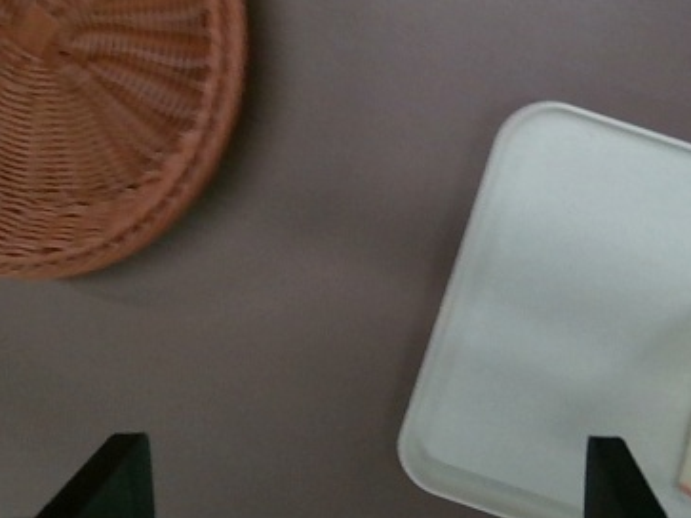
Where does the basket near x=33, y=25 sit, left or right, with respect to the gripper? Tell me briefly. Looks like left.
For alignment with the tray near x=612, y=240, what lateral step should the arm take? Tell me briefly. Approximately 12.5cm right.
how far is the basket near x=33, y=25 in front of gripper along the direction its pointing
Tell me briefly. That'd be 31.6cm.
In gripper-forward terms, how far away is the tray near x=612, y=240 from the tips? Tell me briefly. The tray near x=612, y=240 is 28.7cm ahead.
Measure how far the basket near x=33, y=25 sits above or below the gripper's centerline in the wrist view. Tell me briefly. Target offset 11.5cm up.
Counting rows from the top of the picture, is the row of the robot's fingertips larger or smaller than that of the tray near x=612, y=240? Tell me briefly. The row number is larger for the robot's fingertips.
